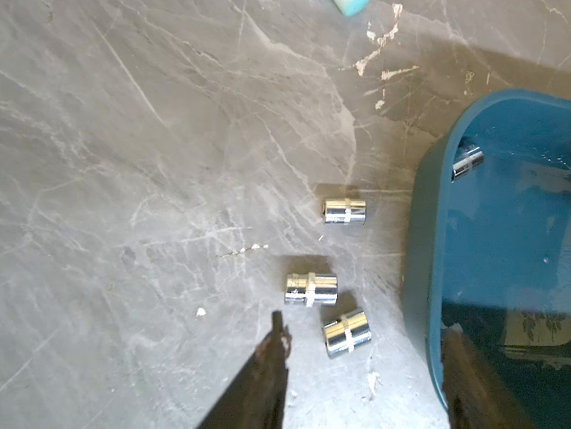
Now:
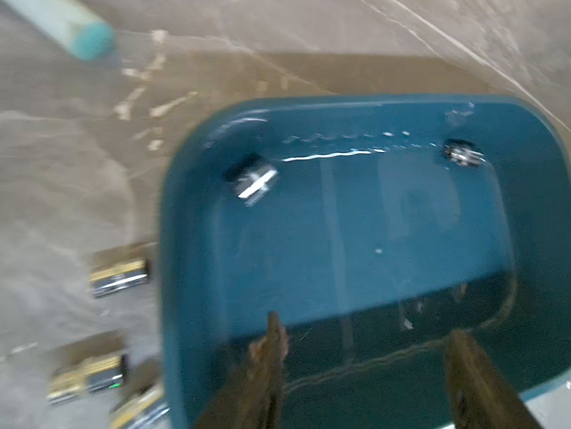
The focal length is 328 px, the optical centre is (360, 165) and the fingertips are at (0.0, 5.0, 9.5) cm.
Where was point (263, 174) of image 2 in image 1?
[473, 155]
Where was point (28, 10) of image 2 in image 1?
out of view
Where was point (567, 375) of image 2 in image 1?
out of view
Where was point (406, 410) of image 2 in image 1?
[565, 416]
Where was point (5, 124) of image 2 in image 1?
[276, 54]
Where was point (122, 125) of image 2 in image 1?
[357, 79]
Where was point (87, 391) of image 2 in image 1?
[313, 301]
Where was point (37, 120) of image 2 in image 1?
[299, 57]
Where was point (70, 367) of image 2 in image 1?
[299, 275]
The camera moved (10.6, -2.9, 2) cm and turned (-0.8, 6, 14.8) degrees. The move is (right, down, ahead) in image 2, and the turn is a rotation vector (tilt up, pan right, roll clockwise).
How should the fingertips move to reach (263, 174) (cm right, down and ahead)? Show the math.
Same point in image 1: (473, 155)
Lens distortion: small
With the camera's turn undone = (473, 155) rotated by (0.8, -6, -14.8) degrees = (430, 127)
Shift in x = 430 − 263 = 167 px
Pixels from centre = 430 − 360 = 70 px
Depth = (focal length × move right − pixels from centre × move ahead) ÷ shift = (328 × 10.6 − 70 × 2) ÷ 167 = (3476.8 − 140) ÷ 167 = 3336.8 ÷ 167 = 20.0 cm
Right of the camera = (x − centre x) × depth ÷ focal length = (263 − 360) × 20.0 ÷ 328 = -5.9 cm
Down from the camera = (y − centre y) × depth ÷ focal length = (174 − 165) × 20.0 ÷ 328 = 0.5 cm
From the fingertips = (right, down, depth) − fingertips = (-5.9, 0.5, 20.0) − (0.0, 5.0, 9.5) = (-5.9, -4.5, 10.5) cm
Would the fingertips close on that exact spot? no
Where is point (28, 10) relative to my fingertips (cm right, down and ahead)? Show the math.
Same point in image 1: out of view, so can't triangulate
Depth ≈ 17.7 cm
Right of the camera ≈ -18.0 cm
Down from the camera ≈ -7.9 cm
From the fingertips = (right, down, depth) − fingertips = (-18.0, -7.9, 17.7) − (0.0, 5.0, 9.5) = (-18.0, -12.9, 8.2) cm
Would the fingertips close on that exact spot? no
